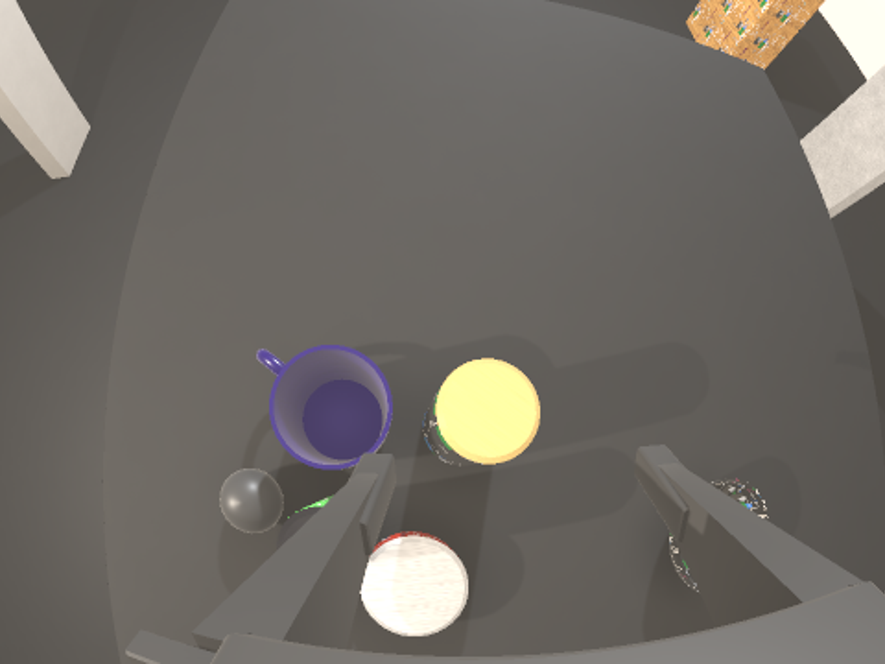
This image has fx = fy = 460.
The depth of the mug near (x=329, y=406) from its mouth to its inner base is 8.5 centimetres.
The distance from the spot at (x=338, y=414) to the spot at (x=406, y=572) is 14.2 centimetres.
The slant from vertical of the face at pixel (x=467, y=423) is 90 degrees.
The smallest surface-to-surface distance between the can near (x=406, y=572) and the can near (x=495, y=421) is 6.3 centimetres.
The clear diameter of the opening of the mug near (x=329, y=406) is 7.8 centimetres.
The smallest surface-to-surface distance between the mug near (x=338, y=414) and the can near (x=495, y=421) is 2.6 centimetres.
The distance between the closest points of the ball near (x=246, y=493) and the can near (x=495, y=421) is 12.6 centimetres.
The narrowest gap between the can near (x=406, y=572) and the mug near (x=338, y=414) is 6.5 centimetres.
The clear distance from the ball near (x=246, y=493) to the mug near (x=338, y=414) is 3.4 centimetres.
